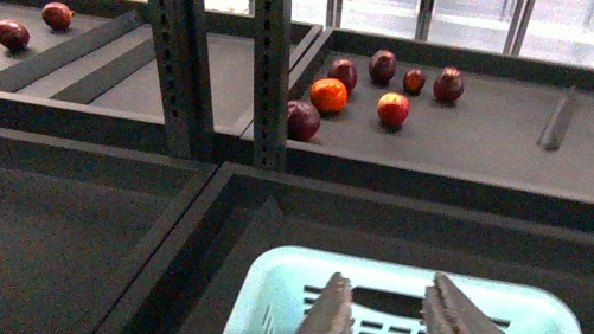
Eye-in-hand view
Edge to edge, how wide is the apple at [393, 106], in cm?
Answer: 7.3 cm
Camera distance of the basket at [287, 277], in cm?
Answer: 44.3 cm
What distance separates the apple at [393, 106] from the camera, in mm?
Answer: 1079 mm
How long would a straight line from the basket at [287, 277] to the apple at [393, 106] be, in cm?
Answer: 70.9 cm
